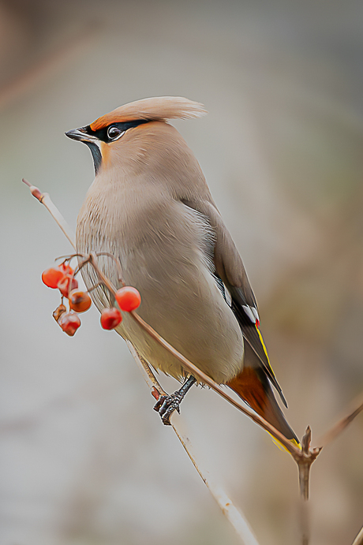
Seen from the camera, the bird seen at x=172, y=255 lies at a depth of 32 cm.
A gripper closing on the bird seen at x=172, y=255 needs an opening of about 7 cm.
